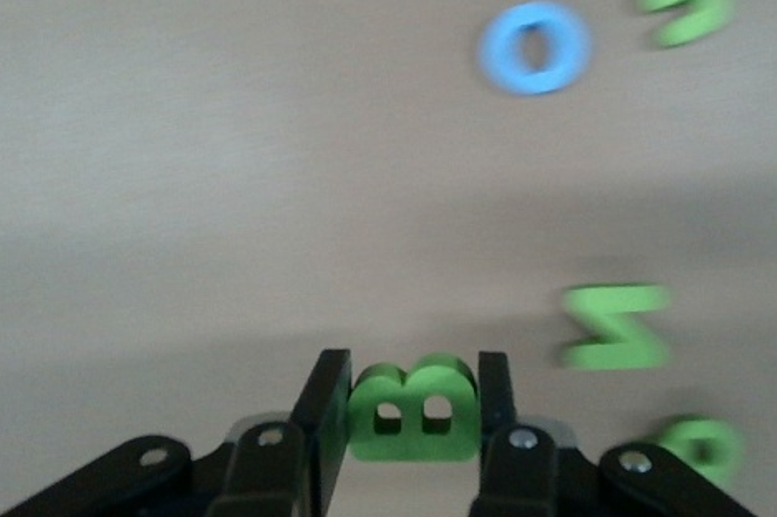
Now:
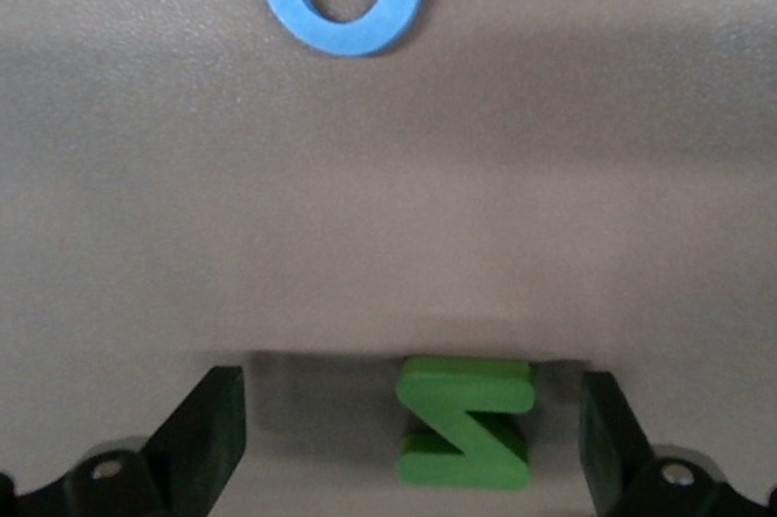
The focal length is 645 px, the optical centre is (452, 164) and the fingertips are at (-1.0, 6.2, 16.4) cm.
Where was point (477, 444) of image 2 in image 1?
[635, 333]
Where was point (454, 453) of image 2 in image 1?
[618, 341]
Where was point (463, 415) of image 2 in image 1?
[624, 312]
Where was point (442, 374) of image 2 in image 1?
[606, 289]
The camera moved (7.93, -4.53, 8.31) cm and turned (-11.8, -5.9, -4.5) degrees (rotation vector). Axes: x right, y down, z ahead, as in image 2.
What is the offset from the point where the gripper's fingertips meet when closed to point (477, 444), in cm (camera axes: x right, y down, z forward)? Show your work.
Same point in image 1: (635, 333)
Lens distortion: small
With the camera's turn undone = (635, 333) rotated by (11.8, 5.9, 4.5) degrees = (693, 216)
Disparity in y = 216 - 444 = -228 px
Pixels from centre = 216 - 164 = 52 px
Depth = (focal length * move down - pixels from centre * move ahead) / disparity = (645 * (-4.53) - 52 * 8.31) / (-228) = (-2921.85 - 432.12) / (-228) = -3353.97 / (-228) = 14.7 cm
Right of the camera = (x - centre x) * depth / focal length = (477 - 452) * 14.7 / 645 = 0.6 cm
Down from the camera = (y - centre y) * depth / focal length = (444 - 164) * 14.7 / 645 = 6.4 cm
Offset = (right, down, depth) - fingertips = (0.6, 6.4, 14.7) - (-1.0, 6.2, 16.4) = (1.6, 0.2, -1.7) cm
Between the fingers? yes
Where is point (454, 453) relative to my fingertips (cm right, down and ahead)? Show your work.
Same point in image 1: (618, 341)
Lens distortion: small
With the camera's turn undone = (618, 341) rotated by (11.8, 5.9, 4.5) degrees = (674, 222)
Disparity in y = 222 - 453 = -231 px
Pixels from centre = 222 - 164 = 58 px
Depth = (focal length * move down - pixels from centre * move ahead) / disparity = (645 * (-4.53) - 58 * 8.31) / (-231) = (-2921.85 - 481.98) / (-231) = -3403.83 / (-231) = 14.7 cm
Right of the camera = (x - centre x) * depth / focal length = (454 - 452) * 14.7 / 645 = 0.0 cm
Down from the camera = (y - centre y) * depth / focal length = (453 - 164) * 14.7 / 645 = 6.6 cm
Offset = (right, down, depth) - fingertips = (0.0, 6.6, 14.7) - (-1.0, 6.2, 16.4) = (1.0, 0.4, -1.7) cm
Between the fingers? yes
